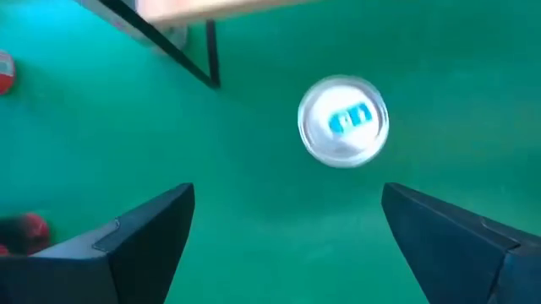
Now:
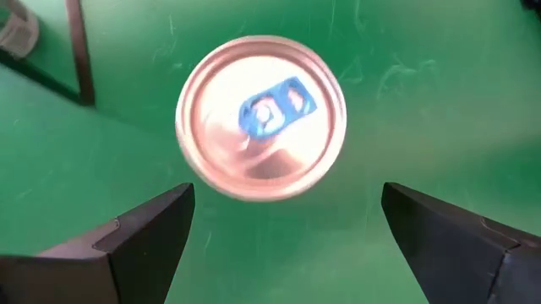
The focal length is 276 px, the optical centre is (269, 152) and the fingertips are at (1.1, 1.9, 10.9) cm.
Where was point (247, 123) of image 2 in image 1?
[336, 122]
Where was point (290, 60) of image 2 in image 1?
[361, 91]
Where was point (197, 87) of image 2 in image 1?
[310, 101]
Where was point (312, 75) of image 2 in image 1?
[372, 101]
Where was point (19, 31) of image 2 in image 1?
[179, 33]
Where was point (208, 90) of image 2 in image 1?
[316, 103]
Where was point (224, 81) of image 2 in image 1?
[325, 99]
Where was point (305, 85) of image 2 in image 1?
[367, 107]
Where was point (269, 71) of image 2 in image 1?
[349, 95]
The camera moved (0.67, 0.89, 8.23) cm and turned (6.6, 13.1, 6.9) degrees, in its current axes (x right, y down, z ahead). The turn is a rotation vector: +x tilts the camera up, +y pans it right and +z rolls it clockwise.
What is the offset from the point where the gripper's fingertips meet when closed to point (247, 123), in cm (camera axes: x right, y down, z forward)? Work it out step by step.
Same point in image 1: (336, 122)
Lens distortion: small
With the camera's turn undone = (336, 122) rotated by (-6.6, -13.1, -6.9) degrees = (269, 151)
Parallax in y = 151 − 123 = 28 px
Pixels from centre = 151 − 152 = -1 px
Depth = (focal length × move down − pixels from centre × move ahead) ÷ parallax = (276 × 0.89 − (-1) × 8.23) ÷ 28 = (245.64 − (-8.23)) ÷ 28 = 253.87 ÷ 28 = 9.1 cm
Right of the camera = (x − centre x) × depth ÷ focal length = (247 − 269) × 9.1 ÷ 276 = -0.7 cm
Down from the camera = (y − centre y) × depth ÷ focal length = (123 − 152) × 9.1 ÷ 276 = -1.0 cm
Offset = (right, down, depth) − fingertips = (-0.7, -1.0, 9.1) − (1.1, 1.9, 10.9) = (-1.8, -2.9, -1.8) cm
Between the fingers? no
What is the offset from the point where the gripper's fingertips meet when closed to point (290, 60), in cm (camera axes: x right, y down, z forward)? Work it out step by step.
Same point in image 1: (361, 91)
Lens distortion: small
With the camera's turn undone = (361, 91) rotated by (-6.6, -13.1, -6.9) degrees = (288, 119)
Parallax in y = 119 − 60 = 59 px
Pixels from centre = 119 − 152 = -33 px
Depth = (focal length × move down − pixels from centre × move ahead) ÷ parallax = (276 × 0.89 − (-33) × 8.23) ÷ 59 = (245.64 − (-271.59)) ÷ 59 = 517.23 ÷ 59 = 8.8 cm
Right of the camera = (x − centre x) × depth ÷ focal length = (290 − 269) × 8.8 ÷ 276 = 0.7 cm
Down from the camera = (y − centre y) × depth ÷ focal length = (60 − 152) × 8.8 ÷ 276 = -2.9 cm
Offset = (right, down, depth) − fingertips = (0.7, -2.9, 8.8) − (1.1, 1.9, 10.9) = (-0.4, -4.8, -2.1) cm
Between the fingers? no
